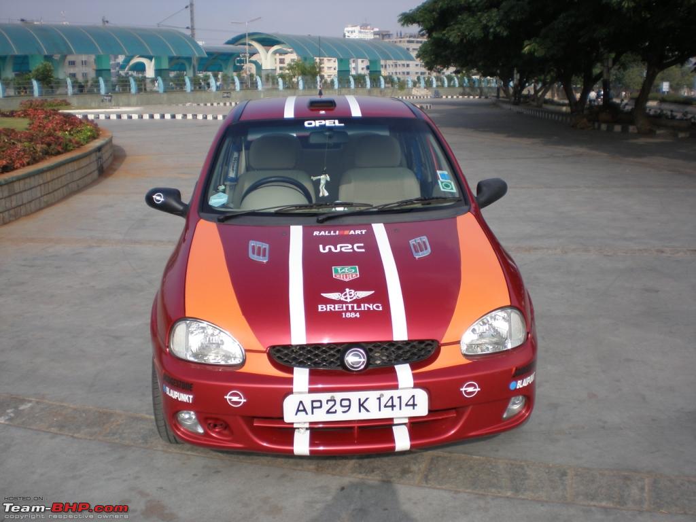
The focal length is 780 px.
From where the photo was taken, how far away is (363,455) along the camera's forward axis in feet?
11.7

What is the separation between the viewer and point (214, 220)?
13.7 ft

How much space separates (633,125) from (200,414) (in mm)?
21672

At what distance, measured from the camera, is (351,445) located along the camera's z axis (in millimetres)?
3191

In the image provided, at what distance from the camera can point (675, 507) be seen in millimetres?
3150

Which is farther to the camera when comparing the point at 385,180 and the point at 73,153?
the point at 73,153

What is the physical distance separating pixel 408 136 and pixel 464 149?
13884 millimetres

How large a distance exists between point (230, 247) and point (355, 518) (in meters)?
1.46

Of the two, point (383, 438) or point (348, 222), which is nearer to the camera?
point (383, 438)

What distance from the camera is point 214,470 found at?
3.54 metres

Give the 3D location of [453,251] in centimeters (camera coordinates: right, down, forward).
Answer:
(52, -5, 380)

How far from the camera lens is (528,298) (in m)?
3.69

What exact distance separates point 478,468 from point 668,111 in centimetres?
3743

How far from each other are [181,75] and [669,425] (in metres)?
66.6

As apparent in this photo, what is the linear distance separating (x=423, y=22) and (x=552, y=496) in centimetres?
2664

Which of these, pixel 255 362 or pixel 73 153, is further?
pixel 73 153

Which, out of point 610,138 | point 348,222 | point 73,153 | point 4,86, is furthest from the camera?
point 4,86

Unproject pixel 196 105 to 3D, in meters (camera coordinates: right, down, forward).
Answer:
(-9.73, -9.99, 50.06)

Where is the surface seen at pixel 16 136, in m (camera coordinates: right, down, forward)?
(-4.87, -1.83, 11.43)

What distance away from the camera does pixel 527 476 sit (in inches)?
135

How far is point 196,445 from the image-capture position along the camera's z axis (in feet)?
11.0

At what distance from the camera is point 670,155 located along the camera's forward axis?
16.0 metres

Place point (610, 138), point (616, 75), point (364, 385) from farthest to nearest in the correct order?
point (616, 75), point (610, 138), point (364, 385)
